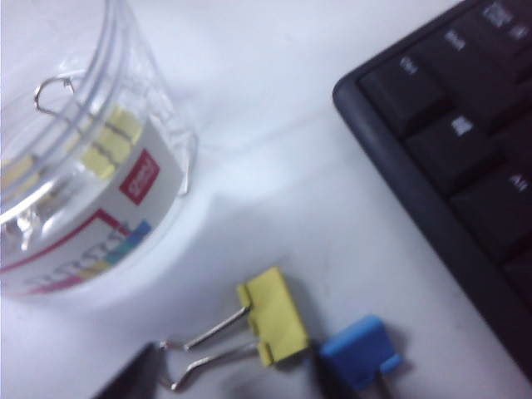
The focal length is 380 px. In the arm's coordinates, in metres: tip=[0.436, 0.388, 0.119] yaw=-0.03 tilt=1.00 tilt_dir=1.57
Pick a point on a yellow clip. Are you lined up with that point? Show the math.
Yellow clip: at (273, 316)
Spot straight below the gripper: (246, 352)
Offset right in the image ≈ 0.009 m
Offset up in the image ≈ 0.009 m
Image right, in the arm's axes = (cos(yaw), sin(yaw)) = (cos(-0.03), sin(-0.03)) = (1.000, -0.030)
Image up, in the arm's axes = (-sin(yaw), cos(yaw)) = (0.030, 1.000)
Move = offset right × image right + offset up × image up = 0.009 × (1.000, -0.030) + 0.009 × (0.030, 1.000) = (0.009, 0.009) m
Goal = tip + move = (0.436, 0.388) + (0.009, 0.009) = (0.445, 0.397) m
Distance to move = √(0.009² + 0.009²) = 0.013 m
Lined up (within 0.02 m)? 0.013 < 0.02, so yes
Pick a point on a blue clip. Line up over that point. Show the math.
Blue clip: at (359, 351)
Spot straight below the gripper: (246, 352)
Offset right in the image ≈ 0.034 m
Offset up in the image ≈ 0.000 m
Image right, in the arm's axes = (cos(yaw), sin(yaw)) = (cos(-0.03), sin(-0.03)) = (1.000, -0.030)
Image up, in the arm's axes = (-sin(yaw), cos(yaw)) = (0.030, 1.000)
Move = offset right × image right + offset up × image up = 0.034 × (1.000, -0.030) + 0.000 × (0.030, 1.000) = (0.034, -0.001) m
Goal = tip + move = (0.436, 0.388) + (0.034, -0.001) = (0.470, 0.387) m
Distance to move = √(0.034² + (-0.001)²) = 0.034 m
Lined up before moving (within 0.02 m)? 0.034 ≥ 0.02, so no
